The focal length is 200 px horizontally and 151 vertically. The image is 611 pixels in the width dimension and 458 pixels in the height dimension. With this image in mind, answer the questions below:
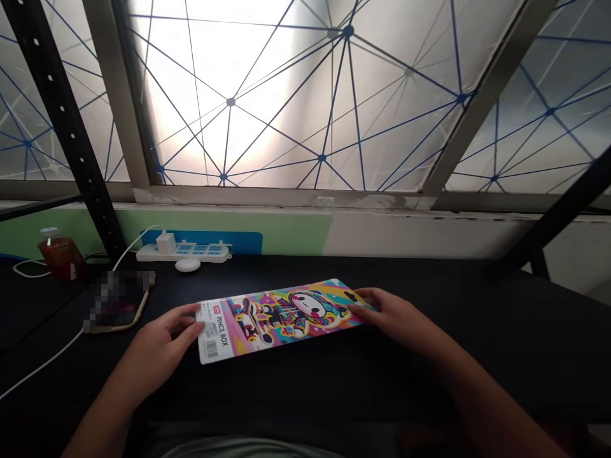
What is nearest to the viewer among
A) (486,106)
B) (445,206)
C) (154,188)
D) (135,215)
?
(135,215)

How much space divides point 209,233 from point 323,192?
1.187 ft

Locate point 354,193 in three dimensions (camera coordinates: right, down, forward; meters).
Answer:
(0.129, -0.137, 0.642)

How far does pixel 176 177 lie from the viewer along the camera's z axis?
471mm

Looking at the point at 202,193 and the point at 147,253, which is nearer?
the point at 147,253

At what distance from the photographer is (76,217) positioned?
1.336ft

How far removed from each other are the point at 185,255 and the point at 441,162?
74.0 cm

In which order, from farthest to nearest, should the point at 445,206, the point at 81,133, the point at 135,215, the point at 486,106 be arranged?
the point at 445,206
the point at 486,106
the point at 135,215
the point at 81,133

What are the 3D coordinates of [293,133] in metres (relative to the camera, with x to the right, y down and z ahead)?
(-0.033, -0.314, 0.507)

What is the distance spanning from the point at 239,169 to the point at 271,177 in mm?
92

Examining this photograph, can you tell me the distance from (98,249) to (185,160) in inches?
16.52

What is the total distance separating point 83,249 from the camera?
41.9 cm

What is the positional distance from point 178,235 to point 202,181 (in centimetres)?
21.6

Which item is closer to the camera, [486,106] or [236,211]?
[236,211]

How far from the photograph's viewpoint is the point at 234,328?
0.280 meters

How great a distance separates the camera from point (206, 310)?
0.294 meters

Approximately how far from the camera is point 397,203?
2.291 feet

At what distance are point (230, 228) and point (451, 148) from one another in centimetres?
61.9

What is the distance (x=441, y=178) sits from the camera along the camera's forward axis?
68.3 centimetres

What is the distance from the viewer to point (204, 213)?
46.9cm

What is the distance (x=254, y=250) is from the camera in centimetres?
58.1

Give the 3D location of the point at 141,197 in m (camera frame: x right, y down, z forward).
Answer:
(-0.447, -0.119, 0.453)
